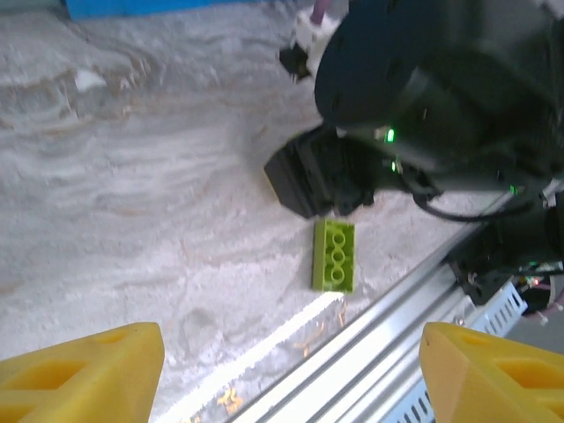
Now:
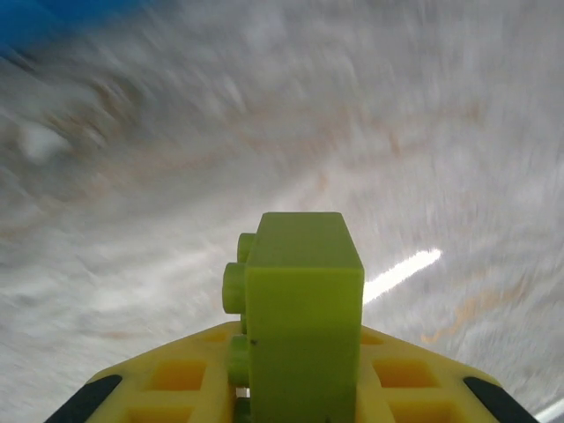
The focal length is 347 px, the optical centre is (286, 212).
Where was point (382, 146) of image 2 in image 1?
[296, 115]
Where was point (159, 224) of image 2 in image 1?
[164, 140]
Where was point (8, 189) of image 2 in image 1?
[59, 104]
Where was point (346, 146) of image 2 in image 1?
[277, 112]
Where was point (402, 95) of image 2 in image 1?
[305, 90]
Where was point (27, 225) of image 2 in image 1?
[69, 129]
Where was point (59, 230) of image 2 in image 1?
[92, 135]
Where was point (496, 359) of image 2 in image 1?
[371, 245]
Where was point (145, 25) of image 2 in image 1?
[164, 30]
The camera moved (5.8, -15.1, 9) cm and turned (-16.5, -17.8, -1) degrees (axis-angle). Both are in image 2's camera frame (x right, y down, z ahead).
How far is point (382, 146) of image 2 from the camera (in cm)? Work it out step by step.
Same point in image 1: (296, 115)
Lens distortion: small
Corrected for the turn = (296, 115) rotated by (16.5, 17.8, 1) degrees = (422, -17)
Disparity in y = -17 − 146 = -163 px
Pixels from centre = -17 − 212 = -229 px
Depth = (focal length × move down − pixels from centre × move ahead) / disparity = (347 × (-15.1) − (-229) × 9) / (-163) = (-5239.7 − (-2061)) / (-163) = -3178.7 / (-163) = 19.5 cm
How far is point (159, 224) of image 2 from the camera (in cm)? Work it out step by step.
Same point in image 1: (164, 140)
Lens distortion: small
Corrected for the turn = (164, 140) rotated by (16.5, 17.8, 1) degrees = (273, 32)
Disparity in y = 32 − 224 = -192 px
Pixels from centre = 32 − 212 = -180 px
Depth = (focal length × move down − pixels from centre × move ahead) / disparity = (347 × (-15.1) − (-180) × 9) / (-192) = (-5239.7 − (-1620)) / (-192) = -3619.7 / (-192) = 18.9 cm
